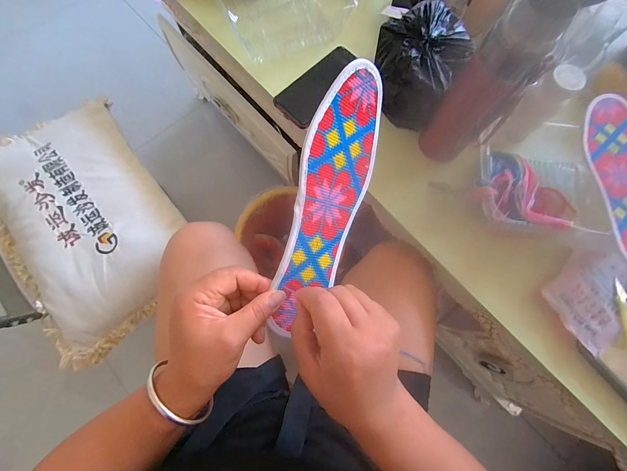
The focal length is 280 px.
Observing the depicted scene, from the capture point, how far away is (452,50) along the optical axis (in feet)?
1.31

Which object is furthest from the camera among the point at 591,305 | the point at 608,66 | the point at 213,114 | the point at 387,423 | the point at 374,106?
the point at 213,114

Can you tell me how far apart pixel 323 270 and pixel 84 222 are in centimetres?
52.4

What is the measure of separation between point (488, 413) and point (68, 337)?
1270 mm

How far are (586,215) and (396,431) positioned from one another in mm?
453

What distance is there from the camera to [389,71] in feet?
1.37

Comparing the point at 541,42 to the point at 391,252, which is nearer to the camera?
the point at 541,42

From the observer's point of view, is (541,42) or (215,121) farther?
(215,121)

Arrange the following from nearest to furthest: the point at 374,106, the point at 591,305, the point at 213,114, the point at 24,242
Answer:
1. the point at 374,106
2. the point at 591,305
3. the point at 24,242
4. the point at 213,114

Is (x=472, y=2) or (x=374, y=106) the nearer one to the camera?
(x=374, y=106)

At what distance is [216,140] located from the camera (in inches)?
43.83

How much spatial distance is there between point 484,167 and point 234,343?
1.265 feet

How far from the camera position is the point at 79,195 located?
1.780ft

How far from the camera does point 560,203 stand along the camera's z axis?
1.384ft

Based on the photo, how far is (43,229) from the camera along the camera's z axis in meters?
0.52

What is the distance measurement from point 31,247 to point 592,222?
964mm

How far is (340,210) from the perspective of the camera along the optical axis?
0.27 meters

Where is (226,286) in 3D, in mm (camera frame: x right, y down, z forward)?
(-74, 43, 233)

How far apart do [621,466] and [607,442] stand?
41mm

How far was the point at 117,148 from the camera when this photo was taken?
610mm

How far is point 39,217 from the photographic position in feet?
1.73

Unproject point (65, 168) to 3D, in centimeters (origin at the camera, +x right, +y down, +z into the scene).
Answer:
(-50.5, -13.5, 55.8)

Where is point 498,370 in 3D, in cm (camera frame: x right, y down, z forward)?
(36.7, 26.8, 55.2)
